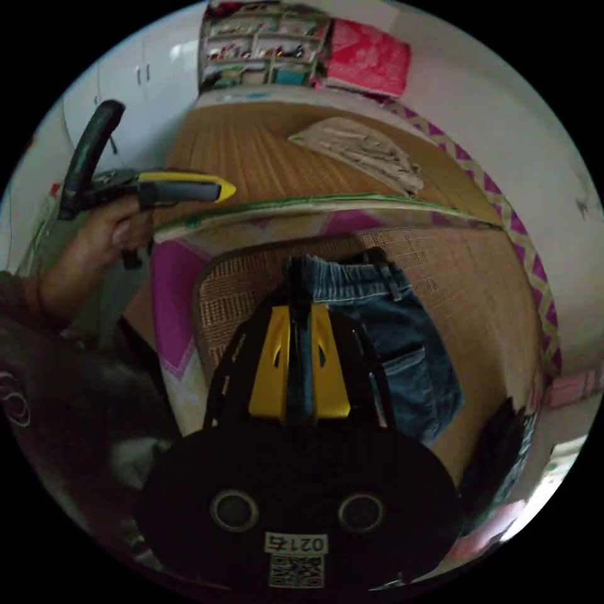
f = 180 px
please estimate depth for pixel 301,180 ~33.2 cm
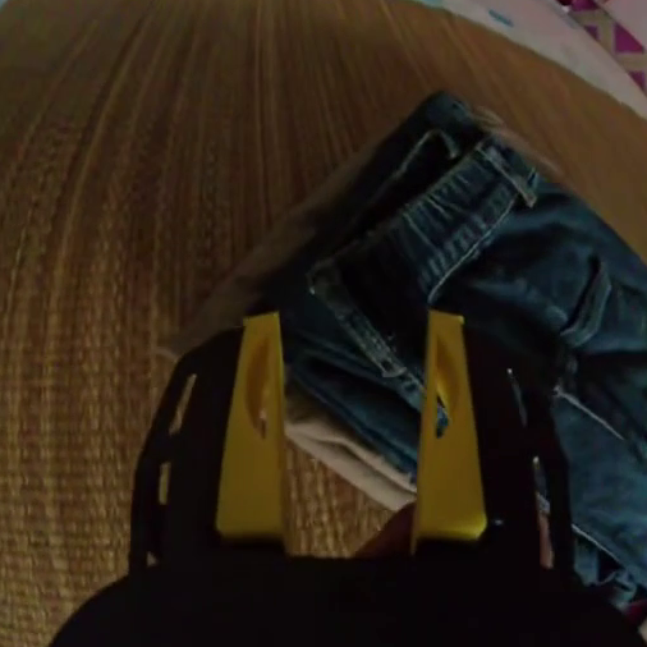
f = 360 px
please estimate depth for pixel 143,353 ~17.2 cm
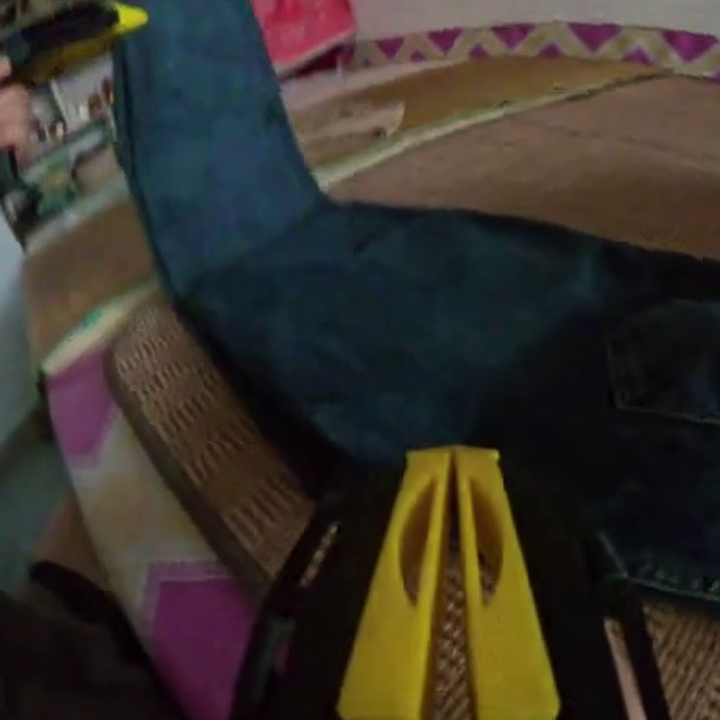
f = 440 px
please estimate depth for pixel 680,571 ~13.1 cm
